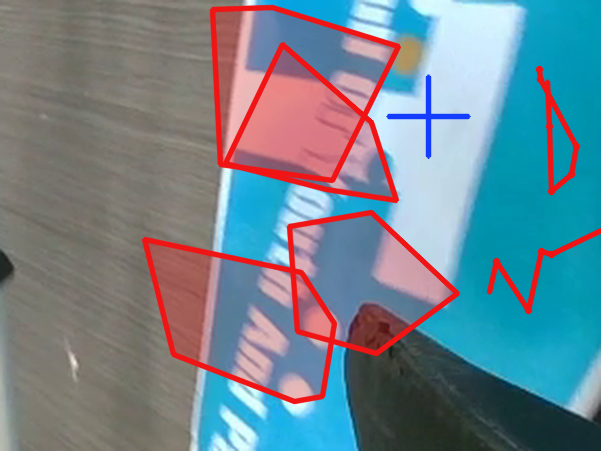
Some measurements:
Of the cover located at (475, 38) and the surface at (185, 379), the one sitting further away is the surface at (185, 379).
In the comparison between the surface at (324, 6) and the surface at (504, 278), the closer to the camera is the surface at (504, 278).
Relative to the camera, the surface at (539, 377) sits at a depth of 0.215 m.
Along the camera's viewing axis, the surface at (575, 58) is 0.212 m out.
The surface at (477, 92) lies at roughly 0.229 m from the camera.
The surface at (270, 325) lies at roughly 0.272 m from the camera.
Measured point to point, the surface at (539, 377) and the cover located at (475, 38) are 0.091 m apart.
